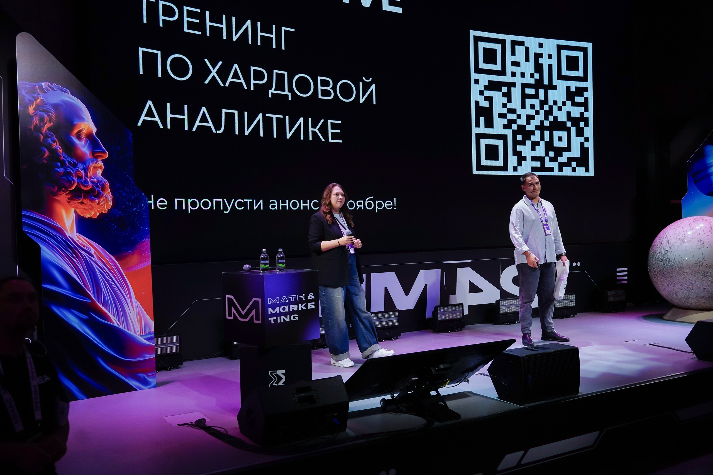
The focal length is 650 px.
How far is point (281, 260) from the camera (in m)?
4.827
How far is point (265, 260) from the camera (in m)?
4.747
